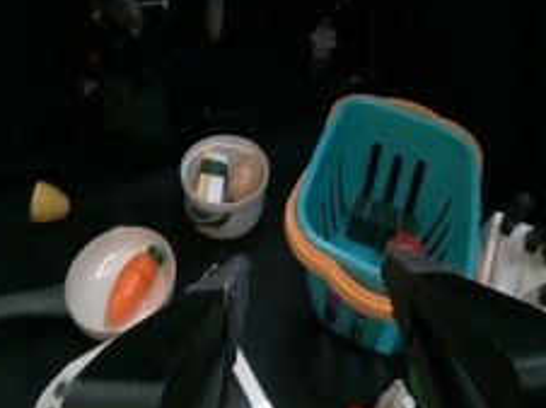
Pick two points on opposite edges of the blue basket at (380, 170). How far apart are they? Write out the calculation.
Physical size ≈ 17.8 cm
Edge pixels: (300, 182), (475, 264)
Size in the image = √((475 - 300)² + (264 - 182)²) = 193 px
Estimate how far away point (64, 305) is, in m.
0.399
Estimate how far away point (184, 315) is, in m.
0.098
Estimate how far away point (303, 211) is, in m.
0.372
